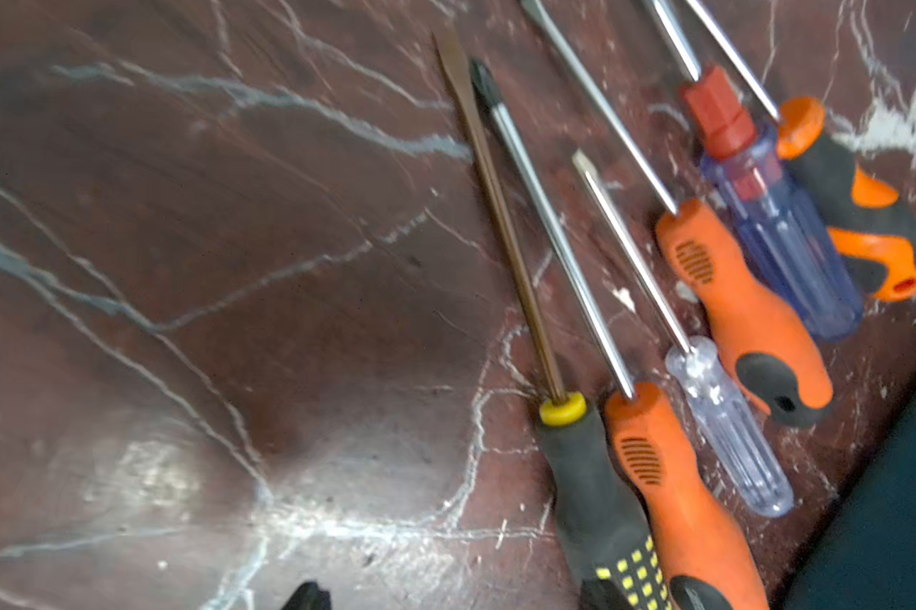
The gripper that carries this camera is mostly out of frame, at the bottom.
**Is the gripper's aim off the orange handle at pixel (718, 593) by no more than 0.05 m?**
no

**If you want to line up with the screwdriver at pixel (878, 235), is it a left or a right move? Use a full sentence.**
For alignment with the screwdriver at pixel (878, 235), the direction of travel is right.

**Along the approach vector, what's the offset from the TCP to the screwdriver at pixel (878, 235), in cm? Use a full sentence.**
In the pointing direction, the distance still to close between the jaws and the screwdriver at pixel (878, 235) is 8 cm.

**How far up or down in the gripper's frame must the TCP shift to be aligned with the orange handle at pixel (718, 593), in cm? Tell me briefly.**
You'd move 5 cm down.

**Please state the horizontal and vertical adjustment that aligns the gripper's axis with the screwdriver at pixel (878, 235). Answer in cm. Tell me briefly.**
You'd move 13 cm right and 5 cm up.

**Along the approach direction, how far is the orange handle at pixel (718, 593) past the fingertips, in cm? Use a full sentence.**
Only counting the approach direction, the orange handle at pixel (718, 593) is forward of the fingertip plane by 4 cm.

